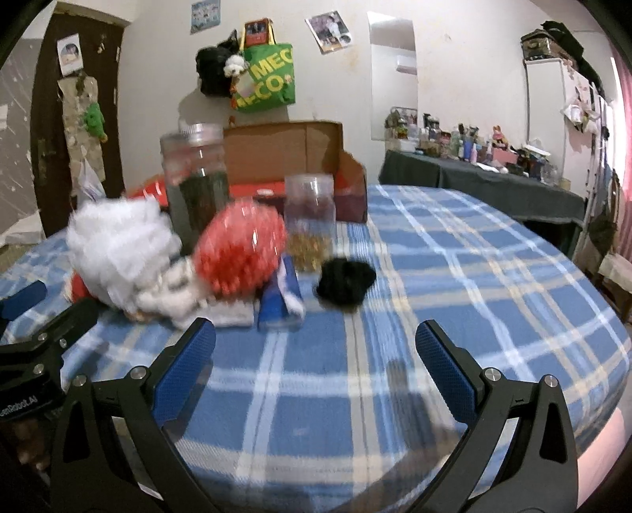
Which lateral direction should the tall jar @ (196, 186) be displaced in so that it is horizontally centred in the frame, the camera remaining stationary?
Right.
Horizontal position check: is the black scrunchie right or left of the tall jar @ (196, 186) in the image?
Right.
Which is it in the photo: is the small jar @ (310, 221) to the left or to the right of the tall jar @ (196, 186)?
Right.
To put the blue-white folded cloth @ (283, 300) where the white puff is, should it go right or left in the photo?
Left.
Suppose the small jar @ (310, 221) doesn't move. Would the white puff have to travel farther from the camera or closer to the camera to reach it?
Farther.
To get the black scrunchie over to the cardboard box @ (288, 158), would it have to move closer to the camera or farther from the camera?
Farther.
